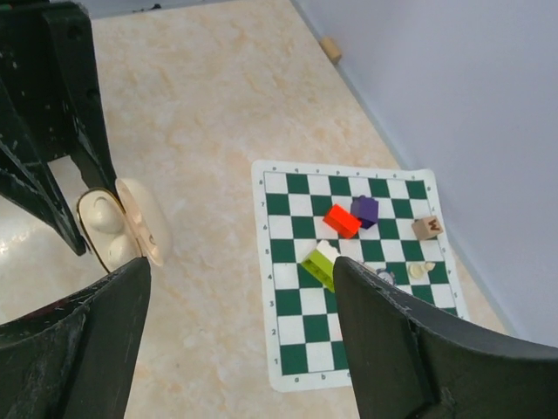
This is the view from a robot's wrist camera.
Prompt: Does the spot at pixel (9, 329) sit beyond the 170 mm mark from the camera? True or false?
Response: False.

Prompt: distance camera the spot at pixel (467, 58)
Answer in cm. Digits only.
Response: 56.5

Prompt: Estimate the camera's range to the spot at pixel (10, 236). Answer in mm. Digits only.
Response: 444

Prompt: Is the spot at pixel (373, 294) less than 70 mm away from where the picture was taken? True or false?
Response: False.

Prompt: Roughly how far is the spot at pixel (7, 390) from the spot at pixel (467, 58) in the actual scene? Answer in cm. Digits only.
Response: 64.9

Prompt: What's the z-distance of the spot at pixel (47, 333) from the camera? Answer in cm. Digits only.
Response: 7.2

